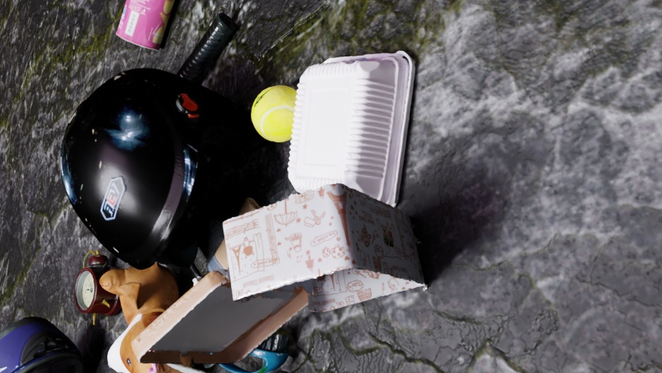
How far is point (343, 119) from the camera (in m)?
0.723
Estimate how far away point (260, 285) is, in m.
0.644
